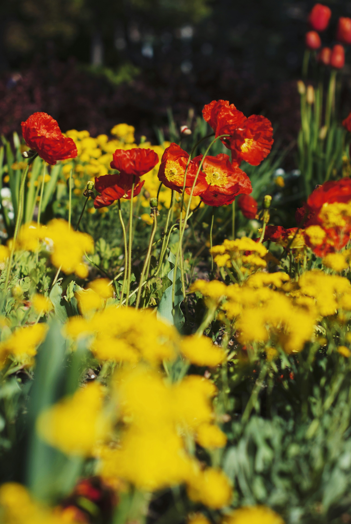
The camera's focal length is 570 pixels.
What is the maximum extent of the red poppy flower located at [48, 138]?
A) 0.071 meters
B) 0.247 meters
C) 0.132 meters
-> A
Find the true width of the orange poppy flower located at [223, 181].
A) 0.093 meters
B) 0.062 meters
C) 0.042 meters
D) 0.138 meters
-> B
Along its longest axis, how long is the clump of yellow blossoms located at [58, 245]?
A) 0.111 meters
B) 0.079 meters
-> B
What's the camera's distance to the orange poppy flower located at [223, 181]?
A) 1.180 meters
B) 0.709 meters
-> B
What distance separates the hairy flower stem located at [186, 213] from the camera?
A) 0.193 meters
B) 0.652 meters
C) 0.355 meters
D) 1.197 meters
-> B
